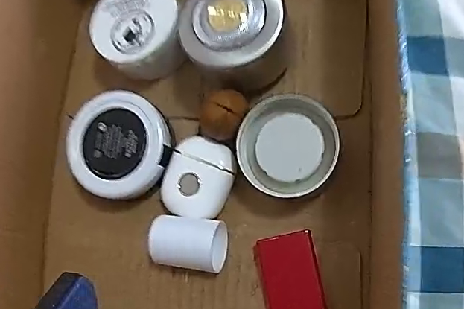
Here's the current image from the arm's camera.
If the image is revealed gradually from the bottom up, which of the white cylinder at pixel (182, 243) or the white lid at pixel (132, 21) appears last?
The white lid.
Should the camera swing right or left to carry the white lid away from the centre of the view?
Right.
